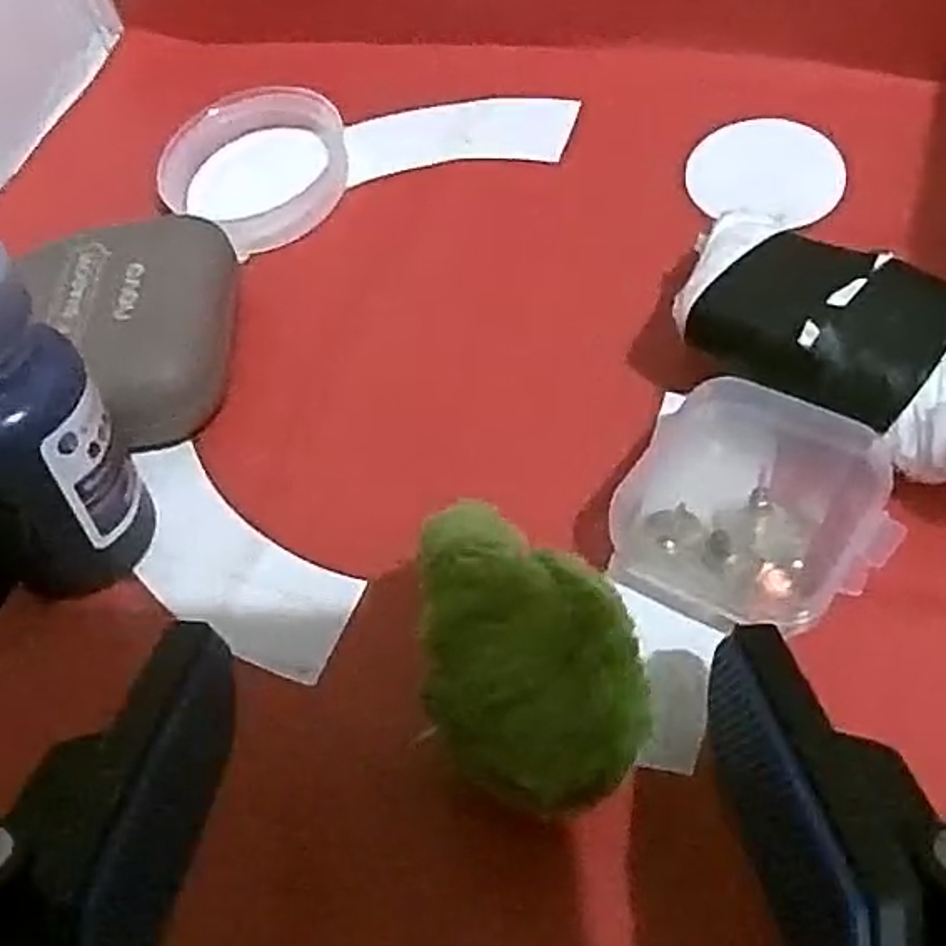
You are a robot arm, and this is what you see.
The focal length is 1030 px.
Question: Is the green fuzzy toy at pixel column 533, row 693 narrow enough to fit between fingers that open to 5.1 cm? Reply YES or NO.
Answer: YES

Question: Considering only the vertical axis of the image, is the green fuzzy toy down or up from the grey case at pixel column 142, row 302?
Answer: down

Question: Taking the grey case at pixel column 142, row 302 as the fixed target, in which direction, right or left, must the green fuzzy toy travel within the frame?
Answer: left

